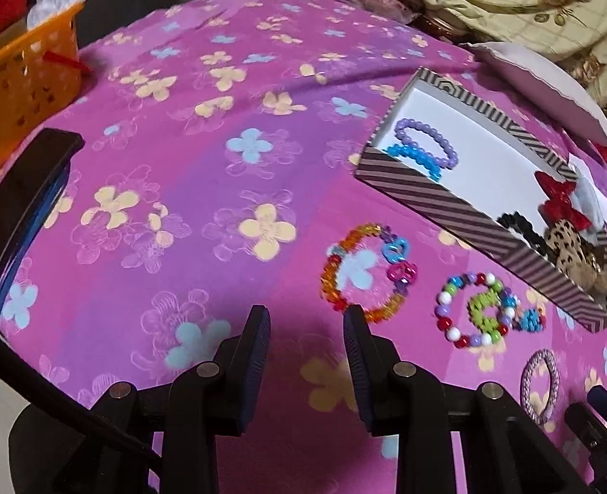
Checking: how far is the surface at <261, 332> from my camera right now?
4.2 inches
Which is nearer in depth, the surface at <163, 30> or the surface at <257, 156>?
the surface at <257, 156>
Is the surface at <195, 164> less than 4 inches out from the lens? Yes or no?
no
i need the depth for the surface at <130, 198>
7.8 inches
Would the surface at <117, 18> be farther from the viewpoint than the surface at <471, 261>? Yes or no?
yes
What distance is there between the surface at <261, 332> and the surface at <257, 156>?
6.7 inches
